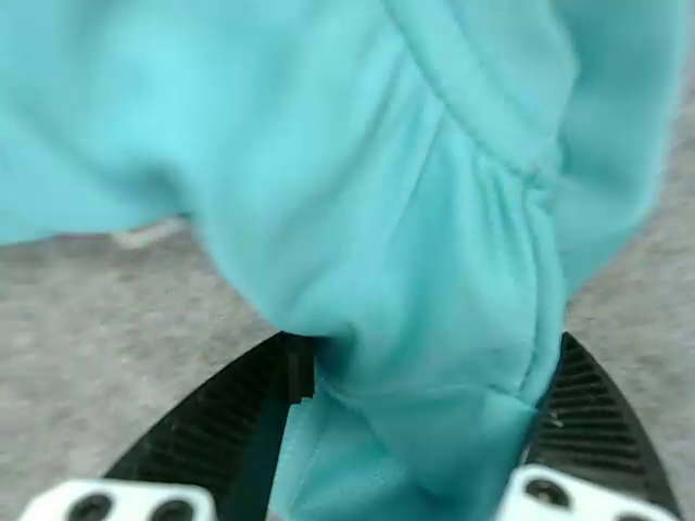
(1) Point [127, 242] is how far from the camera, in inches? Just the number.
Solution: 4.7
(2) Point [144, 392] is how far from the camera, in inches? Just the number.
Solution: 5.2
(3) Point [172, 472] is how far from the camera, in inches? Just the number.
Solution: 3.2
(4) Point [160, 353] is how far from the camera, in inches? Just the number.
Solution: 5.1
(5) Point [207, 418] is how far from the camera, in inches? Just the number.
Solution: 3.7
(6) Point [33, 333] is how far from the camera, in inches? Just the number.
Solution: 5.0
